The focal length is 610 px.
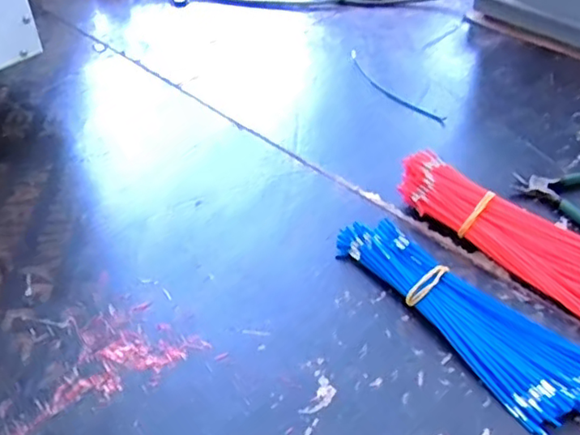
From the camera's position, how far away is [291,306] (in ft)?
1.70

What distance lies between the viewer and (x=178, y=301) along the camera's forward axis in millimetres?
528

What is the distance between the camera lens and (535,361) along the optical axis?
1.502 ft

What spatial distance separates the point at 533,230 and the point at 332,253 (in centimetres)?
18.2

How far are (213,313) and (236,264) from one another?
5.5cm

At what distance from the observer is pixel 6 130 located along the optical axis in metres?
0.72

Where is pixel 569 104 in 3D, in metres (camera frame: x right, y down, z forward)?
(0.358, -0.145, 0.768)

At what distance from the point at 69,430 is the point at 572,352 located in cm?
38.2

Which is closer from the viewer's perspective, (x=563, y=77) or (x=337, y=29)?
(x=563, y=77)

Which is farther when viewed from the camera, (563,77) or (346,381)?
(563,77)

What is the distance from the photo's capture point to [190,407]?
0.46 meters

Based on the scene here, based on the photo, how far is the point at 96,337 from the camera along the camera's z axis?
50.3 centimetres

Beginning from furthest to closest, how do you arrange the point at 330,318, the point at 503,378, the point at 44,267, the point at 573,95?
the point at 573,95 > the point at 44,267 > the point at 330,318 > the point at 503,378

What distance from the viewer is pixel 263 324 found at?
50.5cm

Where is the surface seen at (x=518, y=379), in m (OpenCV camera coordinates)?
(0.171, 0.121, 0.448)

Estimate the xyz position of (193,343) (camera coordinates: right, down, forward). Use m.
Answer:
(-0.078, 0.102, 0.495)

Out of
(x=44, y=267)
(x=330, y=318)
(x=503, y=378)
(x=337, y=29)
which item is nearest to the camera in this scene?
(x=503, y=378)

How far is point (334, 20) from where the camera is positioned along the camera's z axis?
0.93 meters

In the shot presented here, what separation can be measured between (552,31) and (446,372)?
0.61 meters

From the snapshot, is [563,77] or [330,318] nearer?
[330,318]

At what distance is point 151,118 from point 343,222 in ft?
0.92

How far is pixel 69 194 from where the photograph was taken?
634 millimetres

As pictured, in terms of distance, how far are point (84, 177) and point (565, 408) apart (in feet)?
1.65
